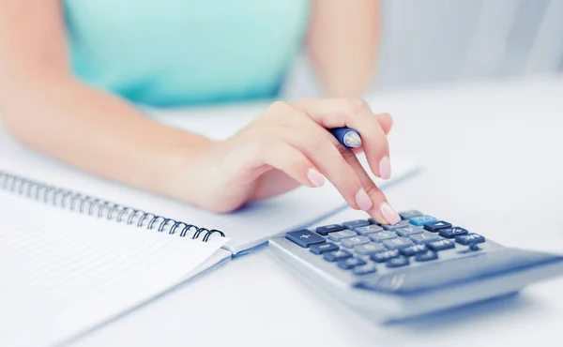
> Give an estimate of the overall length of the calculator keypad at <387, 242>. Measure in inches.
approx. 4 in
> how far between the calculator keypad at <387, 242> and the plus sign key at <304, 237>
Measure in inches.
approx. 2 in
